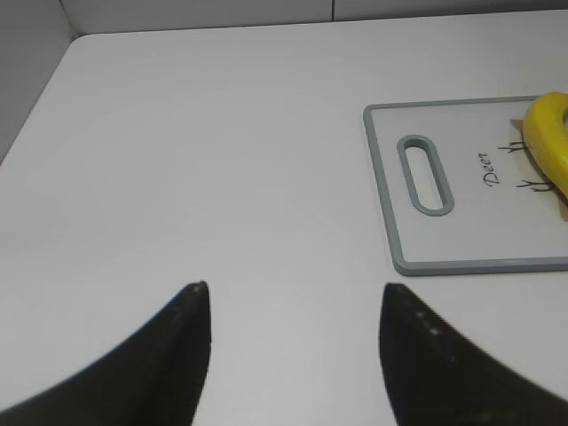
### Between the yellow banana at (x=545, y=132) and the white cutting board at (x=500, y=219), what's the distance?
~4.1 inches

